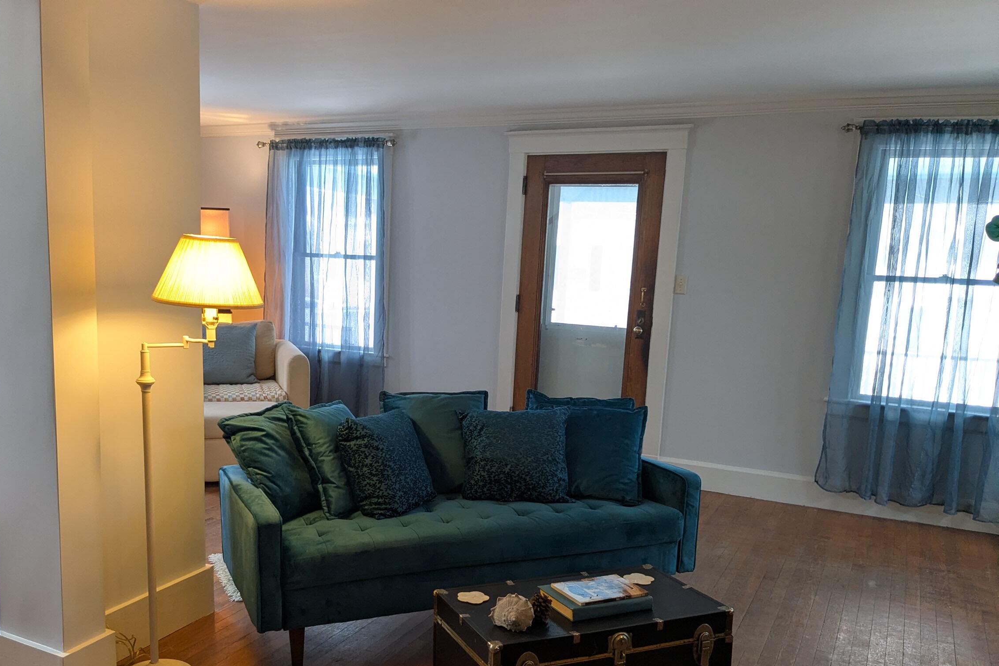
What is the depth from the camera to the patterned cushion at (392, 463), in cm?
313.0
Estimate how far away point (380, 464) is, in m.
3.055
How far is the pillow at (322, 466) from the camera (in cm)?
308.0
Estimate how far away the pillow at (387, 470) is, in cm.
313.0
